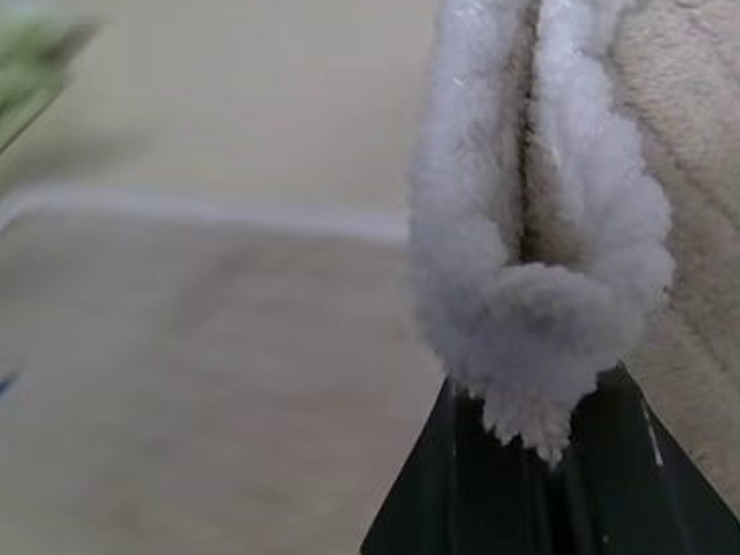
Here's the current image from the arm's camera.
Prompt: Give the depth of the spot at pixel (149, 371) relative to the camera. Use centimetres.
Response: 25.6 cm

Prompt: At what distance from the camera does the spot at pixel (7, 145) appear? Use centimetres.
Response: 43.7 cm

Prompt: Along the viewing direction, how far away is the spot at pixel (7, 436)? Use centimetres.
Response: 27.4 cm

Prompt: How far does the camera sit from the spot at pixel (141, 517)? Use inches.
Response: 8.7 in

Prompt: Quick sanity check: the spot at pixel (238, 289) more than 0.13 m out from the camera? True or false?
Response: true

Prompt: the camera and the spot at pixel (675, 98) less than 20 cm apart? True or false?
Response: true

